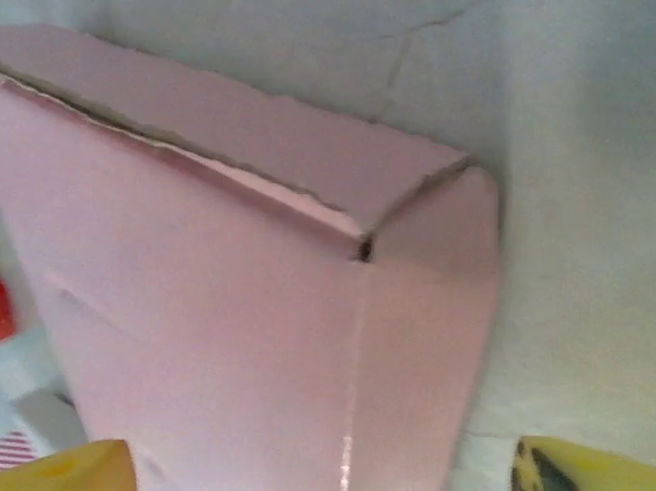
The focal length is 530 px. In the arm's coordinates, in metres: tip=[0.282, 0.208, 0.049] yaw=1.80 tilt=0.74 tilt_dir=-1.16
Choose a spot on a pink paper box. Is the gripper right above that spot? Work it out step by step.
Pink paper box: pixel (262, 271)
Going straight down, the gripper lands at: (332, 454)
Error right in the picture: about -0.012 m
Error up in the picture: about 0.035 m
Picture right, in the arm's axes = (cos(yaw), sin(yaw)) = (cos(1.80), sin(1.80)) = (-0.227, 0.974)
Picture up, in the arm's axes = (-sin(yaw), cos(yaw)) = (-0.974, -0.227)
Move = error right * picture right + error up * picture up = -0.012 * (-0.227, 0.974) + 0.035 * (-0.974, -0.227) = (-0.031, -0.020) m
Target = tip + move = (0.282, 0.208) + (-0.031, -0.020) = (0.251, 0.188) m
Length of the move = sqrt((-0.031)^2 + (-0.020)^2) = 0.037 m
Lined up (within 0.02 m)? 0.037 >= 0.02, so no
